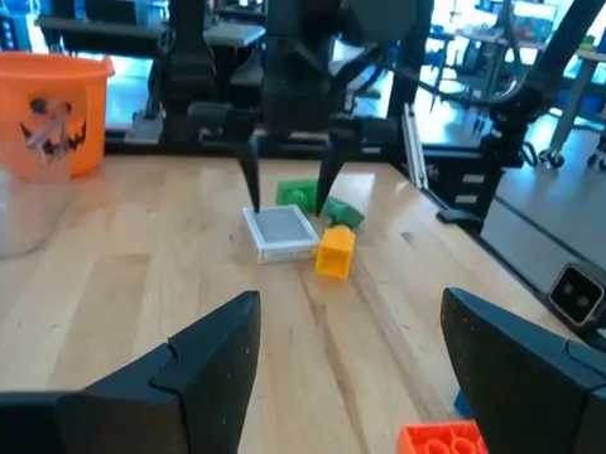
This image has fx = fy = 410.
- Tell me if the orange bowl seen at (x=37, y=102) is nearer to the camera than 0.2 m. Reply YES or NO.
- NO.
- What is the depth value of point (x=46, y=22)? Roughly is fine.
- Around 0.92 m.
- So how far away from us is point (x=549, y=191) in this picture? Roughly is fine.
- Around 3.08 m.
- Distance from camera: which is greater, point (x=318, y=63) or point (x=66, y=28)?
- Point (x=66, y=28).
